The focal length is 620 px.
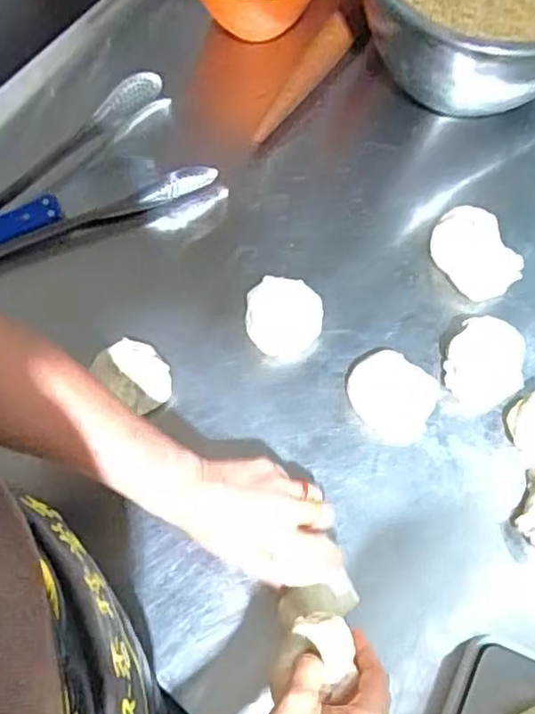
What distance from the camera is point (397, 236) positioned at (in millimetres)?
646

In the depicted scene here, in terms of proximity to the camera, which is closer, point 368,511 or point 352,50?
point 368,511

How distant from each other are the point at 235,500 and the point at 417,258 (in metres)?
0.315

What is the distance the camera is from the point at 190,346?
23.43 inches

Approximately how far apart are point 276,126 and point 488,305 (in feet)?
0.922

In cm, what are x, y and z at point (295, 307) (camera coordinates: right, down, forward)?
(2.6, -4.1, 59.1)

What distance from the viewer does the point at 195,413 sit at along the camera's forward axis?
576mm

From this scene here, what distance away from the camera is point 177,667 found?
1.643 feet

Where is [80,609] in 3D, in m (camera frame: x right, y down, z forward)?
(-0.123, 0.166, 0.389)

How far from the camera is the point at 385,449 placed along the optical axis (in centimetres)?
56.2

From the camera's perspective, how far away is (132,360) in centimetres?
56.2

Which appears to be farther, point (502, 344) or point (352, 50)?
point (352, 50)

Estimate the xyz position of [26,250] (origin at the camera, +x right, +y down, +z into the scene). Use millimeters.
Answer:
(-238, -99, 640)

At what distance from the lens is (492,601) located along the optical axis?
0.523 metres

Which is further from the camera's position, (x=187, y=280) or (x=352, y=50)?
(x=352, y=50)

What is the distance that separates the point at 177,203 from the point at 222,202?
46 millimetres

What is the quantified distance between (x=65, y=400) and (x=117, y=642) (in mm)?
173

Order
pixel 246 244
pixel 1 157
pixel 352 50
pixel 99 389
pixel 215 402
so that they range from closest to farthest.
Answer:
pixel 99 389, pixel 215 402, pixel 246 244, pixel 352 50, pixel 1 157

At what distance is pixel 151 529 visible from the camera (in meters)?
0.532

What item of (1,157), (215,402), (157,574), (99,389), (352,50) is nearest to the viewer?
(99,389)

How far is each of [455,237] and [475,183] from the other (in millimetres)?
170

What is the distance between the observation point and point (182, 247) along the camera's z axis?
650 mm

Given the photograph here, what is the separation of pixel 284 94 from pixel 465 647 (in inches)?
21.80
